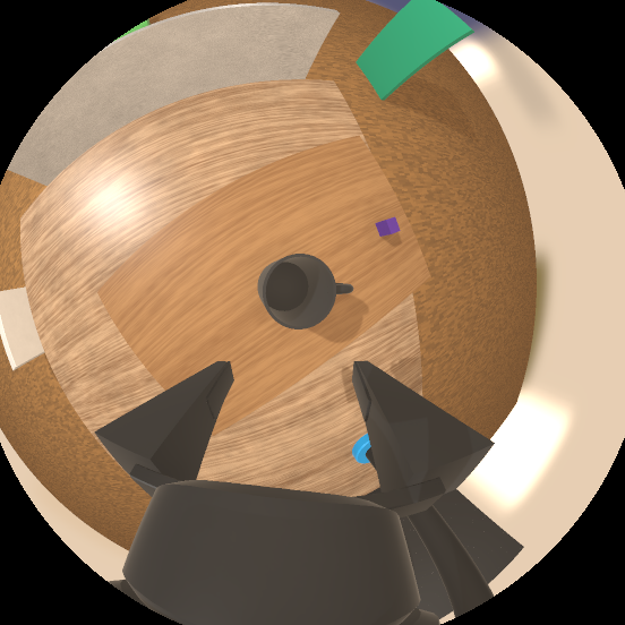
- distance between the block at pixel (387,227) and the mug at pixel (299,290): 16.3 cm
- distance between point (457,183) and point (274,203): 183.3 cm
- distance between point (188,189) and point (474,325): 214.8 cm
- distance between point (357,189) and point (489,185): 246.2 cm
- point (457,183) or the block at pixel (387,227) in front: the block at pixel (387,227)
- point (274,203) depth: 25.4 cm
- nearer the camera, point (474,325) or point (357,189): point (357,189)
